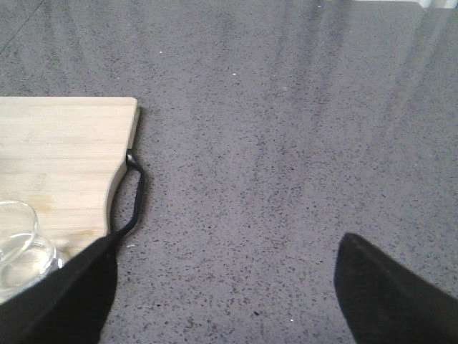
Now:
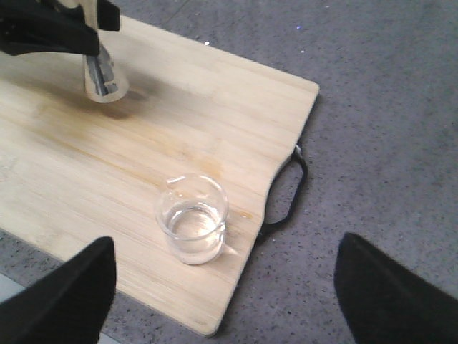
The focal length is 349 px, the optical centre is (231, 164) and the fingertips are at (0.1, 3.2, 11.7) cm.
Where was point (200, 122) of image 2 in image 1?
[19, 166]
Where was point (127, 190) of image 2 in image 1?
out of view
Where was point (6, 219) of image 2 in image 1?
out of view
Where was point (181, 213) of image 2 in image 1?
[9, 258]
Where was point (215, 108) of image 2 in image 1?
[33, 148]
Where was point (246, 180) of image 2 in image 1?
[81, 201]
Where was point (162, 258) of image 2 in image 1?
out of view
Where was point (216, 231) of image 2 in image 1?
[51, 260]
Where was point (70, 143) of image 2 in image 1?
out of view
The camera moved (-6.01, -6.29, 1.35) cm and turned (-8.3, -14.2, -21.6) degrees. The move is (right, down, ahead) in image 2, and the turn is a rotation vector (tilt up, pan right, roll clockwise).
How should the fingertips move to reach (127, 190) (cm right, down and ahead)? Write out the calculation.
In image 1: out of view, so can't triangulate
Depth by eye ≈ 30.0 cm
Right of the camera = (x - centre x) * depth / focal length = (127 - 231) * 30.0 / 349 = -8.9 cm
Down from the camera = (y - centre y) * depth / focal length = (190 - 164) * 30.0 / 349 = 2.2 cm
From the fingertips = (right, down, depth) - fingertips = (-8.9, 2.2, 30.0) - (0.1, 3.2, 11.7) = (-9.0, -1.0, 18.3) cm
Between the fingers? no
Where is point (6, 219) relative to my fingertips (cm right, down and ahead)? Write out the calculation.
In image 1: out of view, so can't triangulate
Depth by eye ≈ 28.0 cm
Right of the camera ≈ -17.9 cm
Down from the camera ≈ 4.3 cm
From the fingertips = (right, down, depth) - fingertips = (-17.9, 4.3, 28.0) - (0.1, 3.2, 11.7) = (-18.0, 1.1, 16.3) cm
Between the fingers? no
